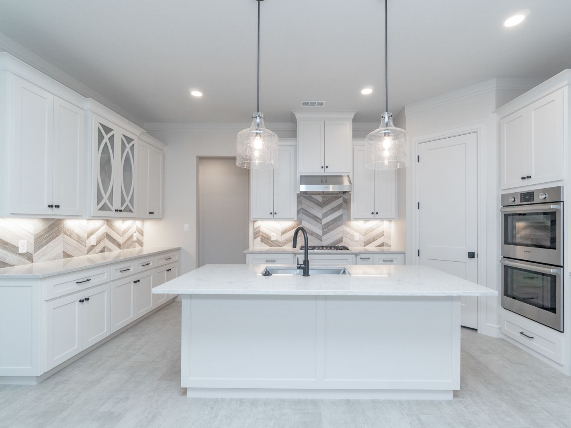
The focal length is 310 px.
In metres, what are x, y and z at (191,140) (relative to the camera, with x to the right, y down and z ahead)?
(-1.49, -1.16, 5.00)

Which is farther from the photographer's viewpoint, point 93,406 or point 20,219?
point 20,219

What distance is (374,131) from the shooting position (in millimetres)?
2197

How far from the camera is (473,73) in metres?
3.25

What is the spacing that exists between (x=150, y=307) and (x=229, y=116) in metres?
2.84

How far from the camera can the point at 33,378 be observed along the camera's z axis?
2.43 meters

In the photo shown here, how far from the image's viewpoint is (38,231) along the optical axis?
2990 mm

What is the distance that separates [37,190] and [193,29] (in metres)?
1.85

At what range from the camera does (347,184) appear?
13.8 feet

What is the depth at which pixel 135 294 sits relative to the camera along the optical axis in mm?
3695

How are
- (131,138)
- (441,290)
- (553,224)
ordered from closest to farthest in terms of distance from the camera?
(441,290) < (553,224) < (131,138)

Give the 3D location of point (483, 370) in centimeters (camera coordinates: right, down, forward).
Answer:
(165, 130, 256)

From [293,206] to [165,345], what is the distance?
243cm

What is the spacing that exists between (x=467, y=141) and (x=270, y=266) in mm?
2721

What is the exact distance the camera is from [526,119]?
115 inches

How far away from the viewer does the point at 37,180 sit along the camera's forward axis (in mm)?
2652

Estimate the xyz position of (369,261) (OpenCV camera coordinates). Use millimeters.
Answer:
(1141, 646, 4210)

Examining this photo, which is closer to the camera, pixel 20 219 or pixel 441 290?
pixel 441 290

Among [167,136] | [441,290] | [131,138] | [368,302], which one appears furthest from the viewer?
[167,136]

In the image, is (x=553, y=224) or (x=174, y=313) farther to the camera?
(x=174, y=313)

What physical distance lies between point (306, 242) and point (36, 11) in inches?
104

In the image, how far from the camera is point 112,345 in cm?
319

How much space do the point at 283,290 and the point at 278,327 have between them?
44cm
